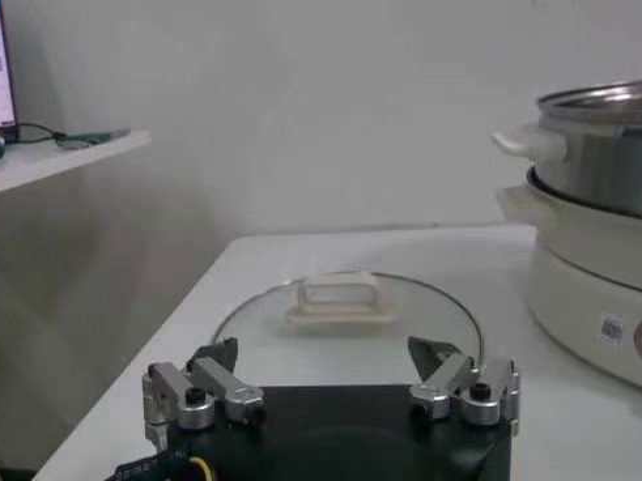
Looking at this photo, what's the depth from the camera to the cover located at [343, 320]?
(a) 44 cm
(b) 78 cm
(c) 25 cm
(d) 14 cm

(a) 44 cm

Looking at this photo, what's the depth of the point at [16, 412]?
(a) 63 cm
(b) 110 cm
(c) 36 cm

(b) 110 cm

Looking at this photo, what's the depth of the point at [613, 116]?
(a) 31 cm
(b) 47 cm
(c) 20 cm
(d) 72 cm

(a) 31 cm

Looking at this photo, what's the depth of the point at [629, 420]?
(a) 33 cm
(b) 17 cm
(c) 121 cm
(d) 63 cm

(a) 33 cm

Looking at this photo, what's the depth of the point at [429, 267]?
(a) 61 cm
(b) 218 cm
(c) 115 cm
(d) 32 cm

(a) 61 cm

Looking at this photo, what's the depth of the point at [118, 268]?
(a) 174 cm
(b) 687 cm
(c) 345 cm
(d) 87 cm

(d) 87 cm

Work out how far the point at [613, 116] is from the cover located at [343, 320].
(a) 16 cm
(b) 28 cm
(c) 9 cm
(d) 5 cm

(b) 28 cm

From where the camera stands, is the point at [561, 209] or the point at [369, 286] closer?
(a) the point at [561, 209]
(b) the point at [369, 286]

(a) the point at [561, 209]

